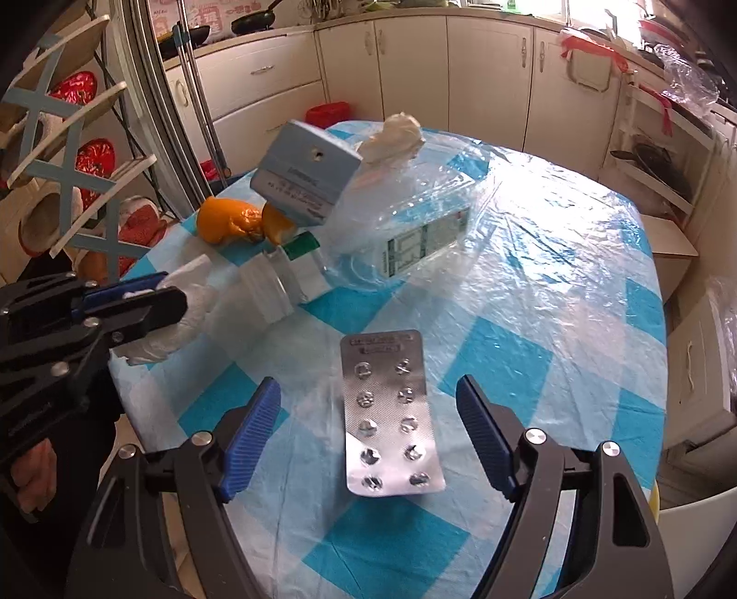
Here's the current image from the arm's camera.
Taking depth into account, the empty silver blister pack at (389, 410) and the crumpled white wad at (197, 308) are 11.0 cm apart.
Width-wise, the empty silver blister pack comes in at 4.2 cm.
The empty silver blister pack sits 13.3 cm from the camera.
